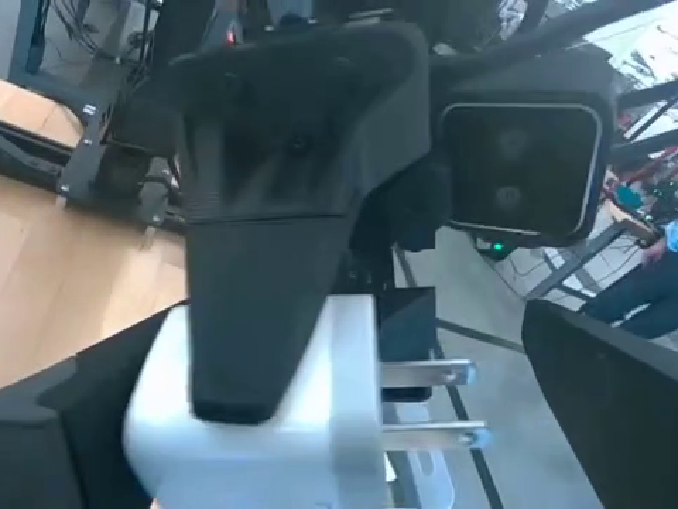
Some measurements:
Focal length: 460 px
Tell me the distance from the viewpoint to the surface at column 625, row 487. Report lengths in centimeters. 8 cm from the camera.
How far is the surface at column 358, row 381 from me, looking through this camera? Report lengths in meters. It's 0.07 m away.
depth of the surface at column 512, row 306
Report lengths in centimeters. Looks like 348 cm.
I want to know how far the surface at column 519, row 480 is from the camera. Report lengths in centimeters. I'd estimate 211 cm.
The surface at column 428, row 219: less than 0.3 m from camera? Yes
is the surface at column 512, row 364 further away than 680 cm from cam No
